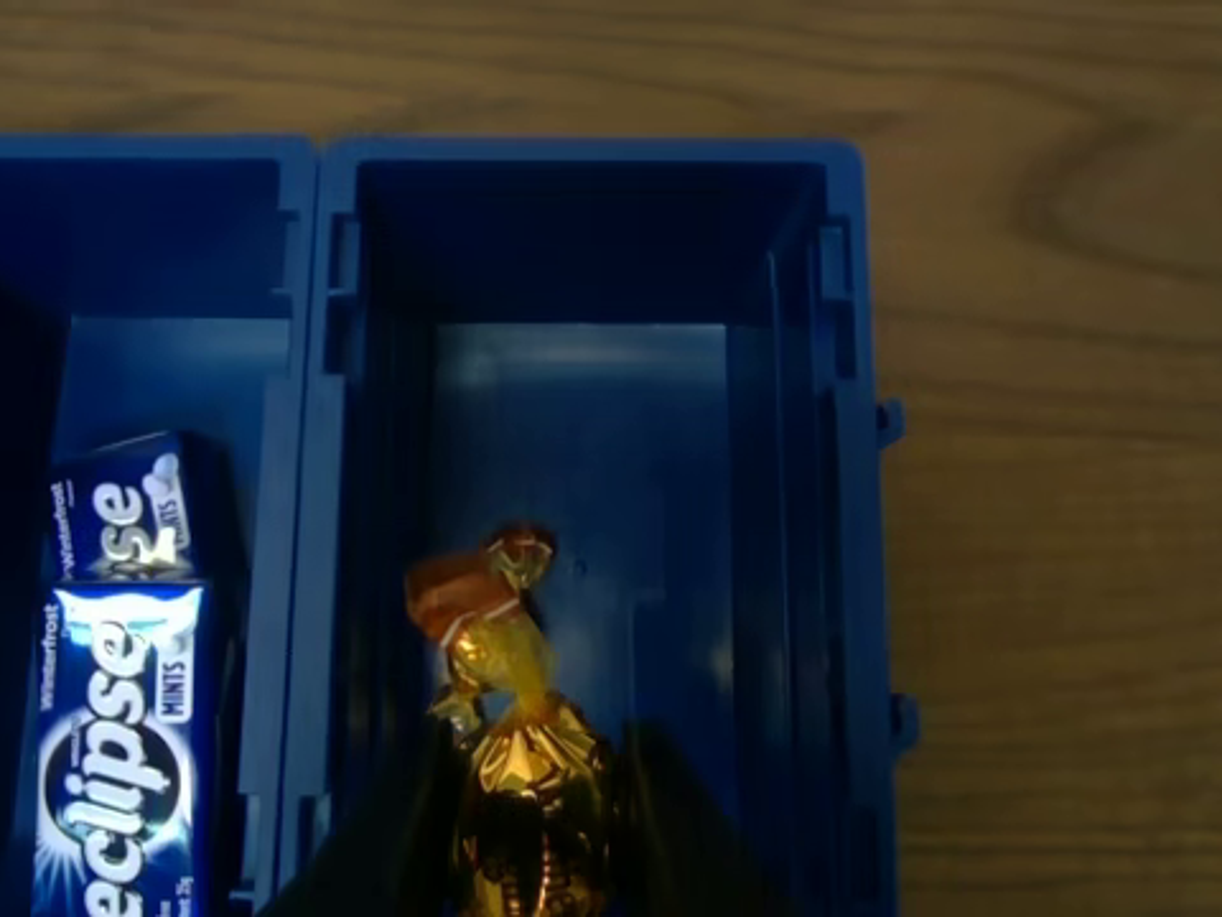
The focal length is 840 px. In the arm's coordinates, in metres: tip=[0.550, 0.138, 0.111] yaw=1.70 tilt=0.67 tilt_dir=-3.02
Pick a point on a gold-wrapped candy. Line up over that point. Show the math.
Gold-wrapped candy: pixel (507, 739)
Where the gripper would land: (558, 722)
Offset right in the picture ~ -0.005 m
Offset up in the picture ~ 0.000 m
Picture right, in the arm's axes = (cos(yaw), sin(yaw)) = (cos(1.70), sin(1.70)) = (-0.129, 0.992)
Picture up, in the arm's axes = (-sin(yaw), cos(yaw)) = (-0.992, -0.129)
Move = offset right * picture right + offset up * picture up = -0.005 * (-0.129, 0.992) + 0.000 * (-0.992, -0.129) = (0.001, -0.005) m
Target = tip + move = (0.550, 0.138) + (0.001, -0.005) = (0.551, 0.133) m
Length of the move = sqrt(0.001**2 + (-0.005)**2) = 0.005 m
Lined up before the move (within 0.02 m)? 0.005 < 0.02, so yes
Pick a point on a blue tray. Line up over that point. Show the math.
Blue tray: pixel (319, 383)
Where the gripper would land: (558, 722)
Offset right in the picture ~ -0.043 m
Offset up in the picture ~ 0.052 m
Picture right, in the arm's axes = (cos(yaw), sin(yaw)) = (cos(1.70), sin(1.70)) = (-0.129, 0.992)
Picture up, in the arm's axes = (-sin(yaw), cos(yaw)) = (-0.992, -0.129)
Move = offset right * picture right + offset up * picture up = -0.043 * (-0.129, 0.992) + 0.052 * (-0.992, -0.129) = (-0.046, -0.049) m
Target = tip + move = (0.550, 0.138) + (-0.046, -0.049) = (0.504, 0.089) m
Length of the move = sqrt((-0.046)**2 + (-0.049)**2) = 0.067 m
Lined up before the move (within 0.02 m)? 0.067 >= 0.02, so no
